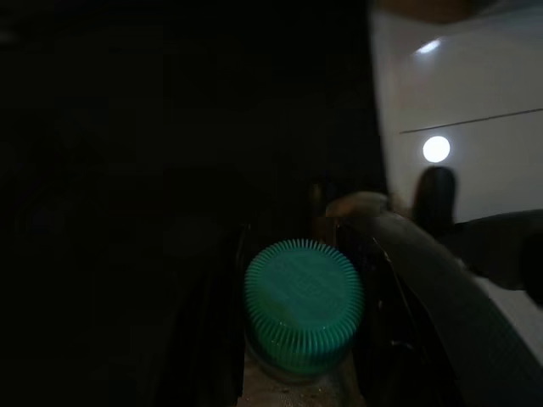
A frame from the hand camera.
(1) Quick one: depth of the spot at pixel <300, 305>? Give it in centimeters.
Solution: 7.5 centimeters.
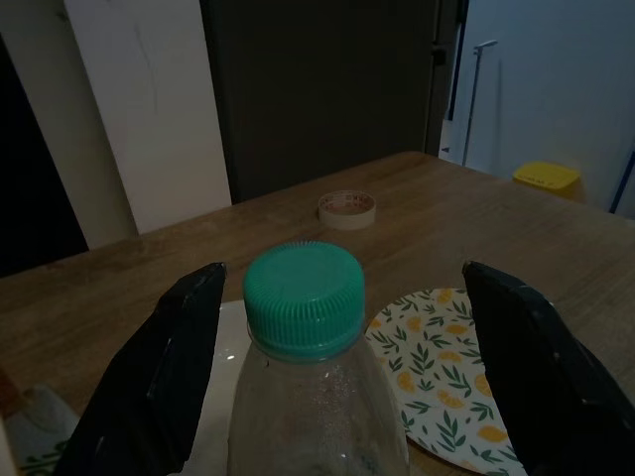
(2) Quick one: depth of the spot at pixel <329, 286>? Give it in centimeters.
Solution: 9.7 centimeters.
